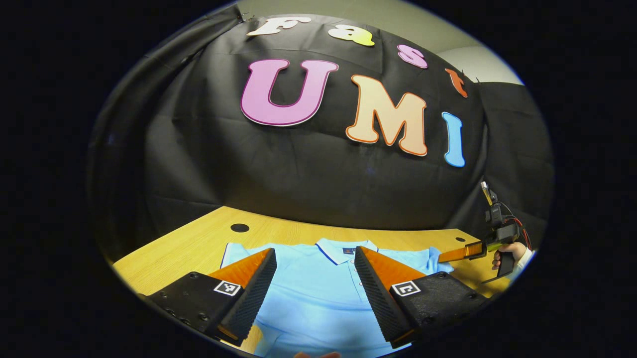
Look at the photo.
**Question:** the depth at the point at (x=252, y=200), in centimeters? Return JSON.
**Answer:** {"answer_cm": 51.0}

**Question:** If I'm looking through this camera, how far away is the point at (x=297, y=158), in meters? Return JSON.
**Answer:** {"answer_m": 0.486}

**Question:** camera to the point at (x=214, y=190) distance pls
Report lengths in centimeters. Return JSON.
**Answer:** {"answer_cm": 48.7}

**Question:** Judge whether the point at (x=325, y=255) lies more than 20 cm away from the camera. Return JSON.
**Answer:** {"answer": true}

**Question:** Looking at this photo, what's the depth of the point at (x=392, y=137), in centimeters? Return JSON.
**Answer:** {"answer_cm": 46.9}

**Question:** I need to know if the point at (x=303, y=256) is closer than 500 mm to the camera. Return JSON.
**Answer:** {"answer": true}

